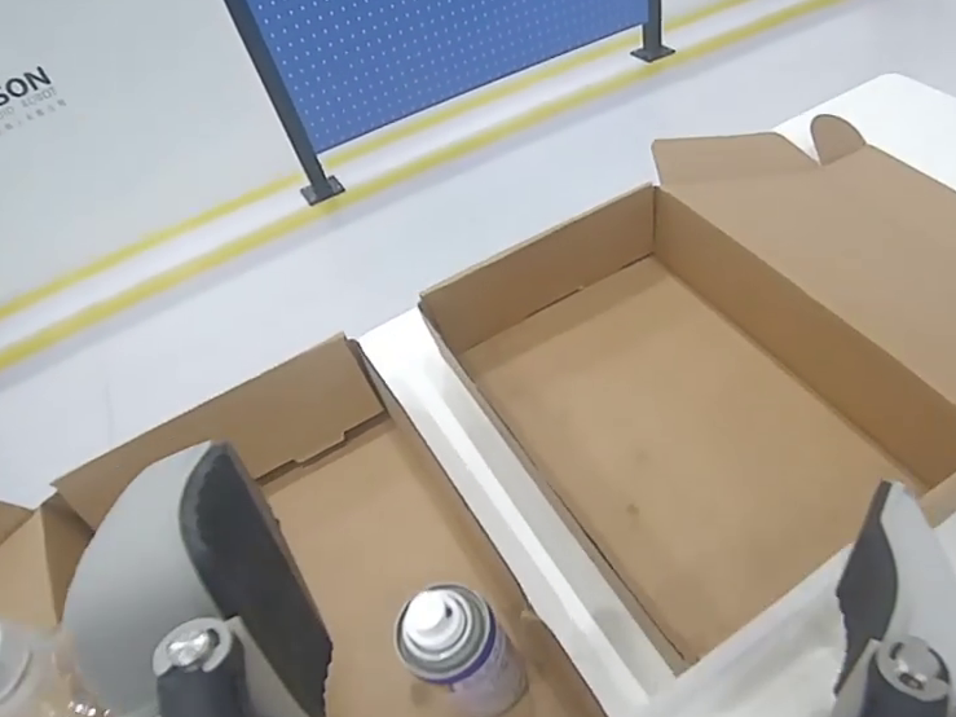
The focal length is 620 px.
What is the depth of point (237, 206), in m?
2.195
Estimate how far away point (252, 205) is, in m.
2.213
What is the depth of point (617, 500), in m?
0.405
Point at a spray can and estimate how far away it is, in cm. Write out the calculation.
Location: (461, 652)
Endpoints: (429, 685), (497, 617)
Size in pixels = sqrt((497 - 429)**2 + (685 - 617)**2) = 96 px
Physical size ~ 4.0 cm
Distance = focal length * physical size / size in pixels = 620 * 4.0 / 96 = 25.8 cm
